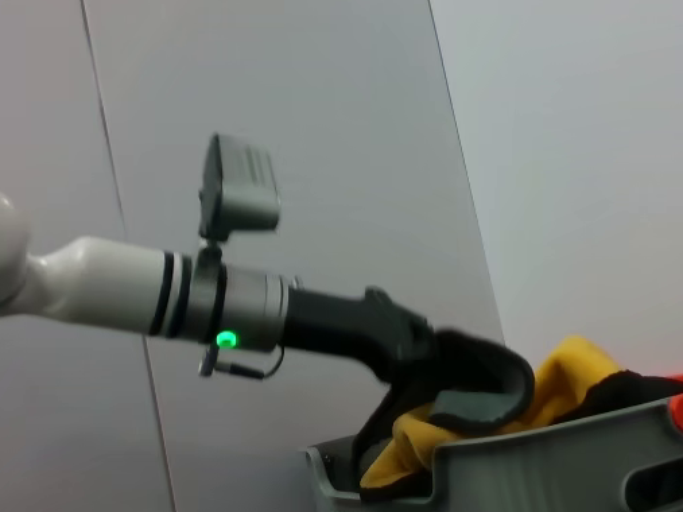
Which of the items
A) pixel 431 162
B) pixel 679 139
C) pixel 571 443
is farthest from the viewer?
pixel 431 162

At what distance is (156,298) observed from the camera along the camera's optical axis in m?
0.50

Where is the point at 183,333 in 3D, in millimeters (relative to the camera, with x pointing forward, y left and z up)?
(512, 98, -48)

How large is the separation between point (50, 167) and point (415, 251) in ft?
1.23

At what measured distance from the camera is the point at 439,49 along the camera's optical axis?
3.164 feet

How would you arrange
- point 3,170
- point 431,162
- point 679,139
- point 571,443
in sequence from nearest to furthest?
point 571,443 → point 679,139 → point 3,170 → point 431,162

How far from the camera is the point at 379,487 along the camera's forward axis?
0.57 m

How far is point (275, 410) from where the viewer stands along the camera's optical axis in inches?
31.00

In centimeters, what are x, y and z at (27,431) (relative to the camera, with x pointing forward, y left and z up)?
(71.0, 26.4, -14.9)

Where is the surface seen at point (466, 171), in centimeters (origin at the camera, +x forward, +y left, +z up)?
(93.6, -14.5, 9.7)

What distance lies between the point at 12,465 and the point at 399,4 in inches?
24.87

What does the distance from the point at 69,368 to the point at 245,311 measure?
291mm

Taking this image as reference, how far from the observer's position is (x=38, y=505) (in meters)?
0.70

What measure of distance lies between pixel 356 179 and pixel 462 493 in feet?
1.44

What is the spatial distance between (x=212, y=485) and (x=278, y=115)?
376mm

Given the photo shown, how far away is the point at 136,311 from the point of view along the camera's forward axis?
0.50m

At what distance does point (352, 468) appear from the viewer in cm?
64.8

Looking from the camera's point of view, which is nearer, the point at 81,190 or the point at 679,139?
the point at 679,139

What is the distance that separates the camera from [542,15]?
787 millimetres

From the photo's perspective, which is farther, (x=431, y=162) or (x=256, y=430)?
(x=431, y=162)

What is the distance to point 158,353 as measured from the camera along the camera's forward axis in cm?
76.1

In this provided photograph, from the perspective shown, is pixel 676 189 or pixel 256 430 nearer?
pixel 676 189

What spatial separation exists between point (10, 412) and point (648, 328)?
1.812ft
